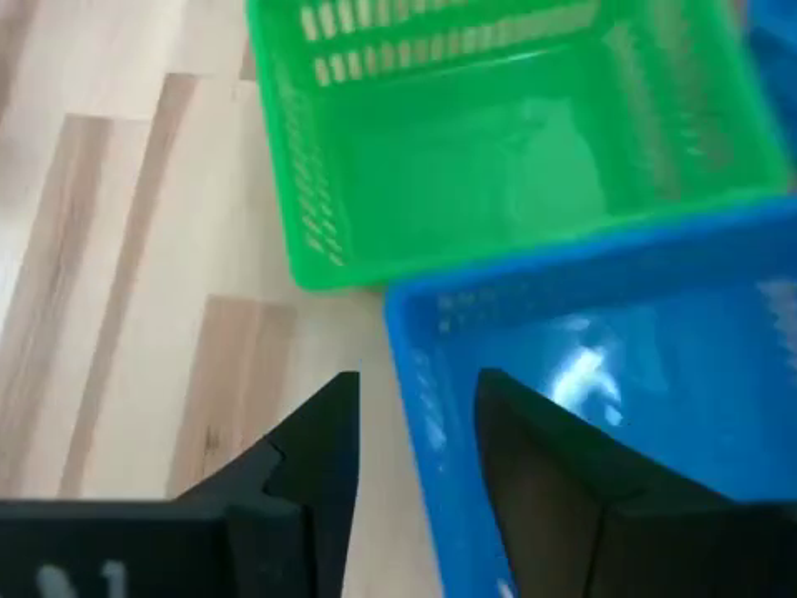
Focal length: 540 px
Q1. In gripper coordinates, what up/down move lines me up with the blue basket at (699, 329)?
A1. 3.1 cm down

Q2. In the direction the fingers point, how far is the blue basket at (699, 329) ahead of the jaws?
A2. 10.2 cm

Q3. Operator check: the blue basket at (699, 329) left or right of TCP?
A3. Right

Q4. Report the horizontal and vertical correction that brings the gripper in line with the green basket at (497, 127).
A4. 4.8 cm to the right / 4.5 cm up

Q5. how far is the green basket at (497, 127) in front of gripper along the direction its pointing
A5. 15.7 cm

